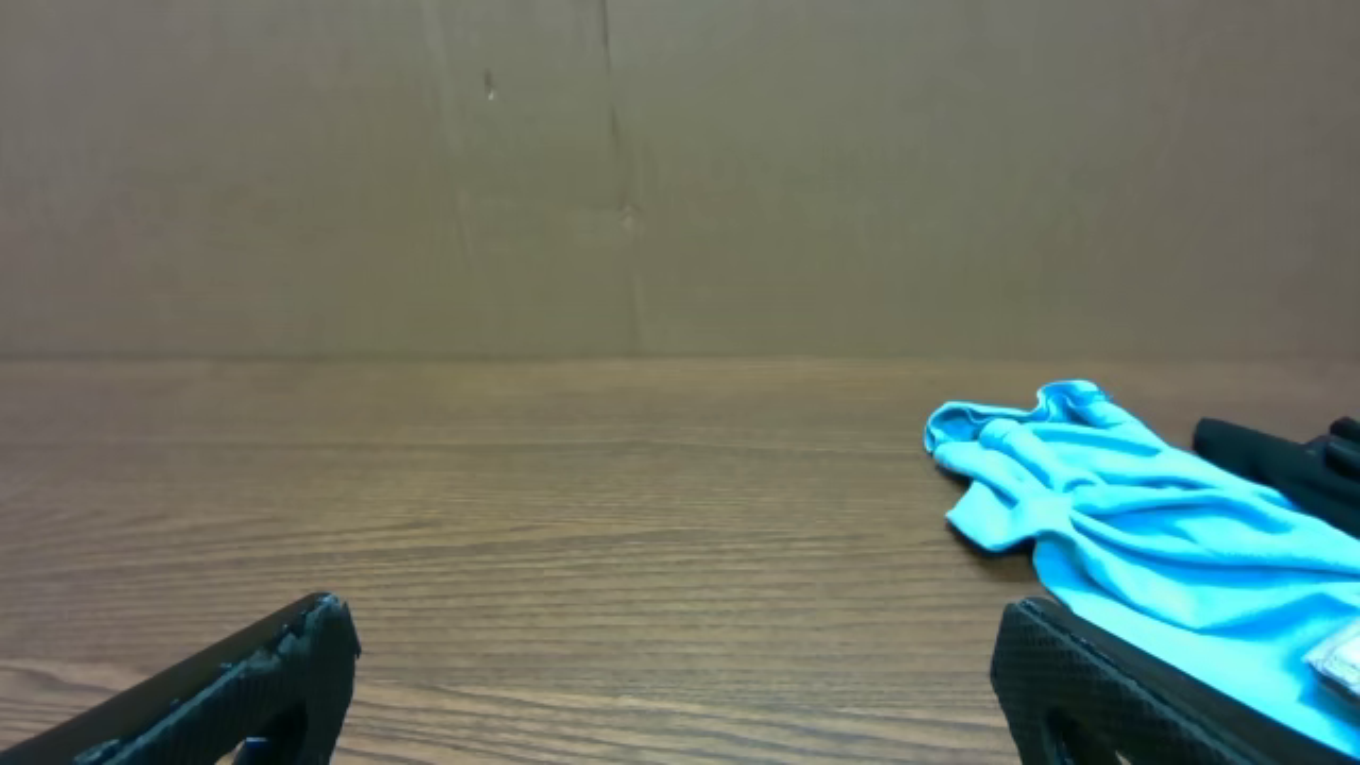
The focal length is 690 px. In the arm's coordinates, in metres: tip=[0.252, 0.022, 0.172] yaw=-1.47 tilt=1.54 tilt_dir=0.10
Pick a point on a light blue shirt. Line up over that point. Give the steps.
Light blue shirt: pixel (1182, 555)
Spot straight below the gripper: below the image
Error right in the image ~ 0.235 m
Error up in the image ~ 0.187 m
Image right, in the arm's axes = (cos(yaw), sin(yaw)) = (cos(-1.47), sin(-1.47)) = (0.101, -0.995)
Image up, in the arm's axes = (-sin(yaw), cos(yaw)) = (0.995, 0.101)
Move = error right * image right + error up * image up = 0.235 * (0.101, -0.995) + 0.187 * (0.995, 0.101) = (0.210, -0.215) m
New position = tip + move = (0.252, 0.022) + (0.210, -0.215) = (0.462, -0.193) m
Distance to move = sqrt(0.210**2 + (-0.215)**2) = 0.301 m
Lined up before the move (within 0.02 m)? 0.301 >= 0.02, so no
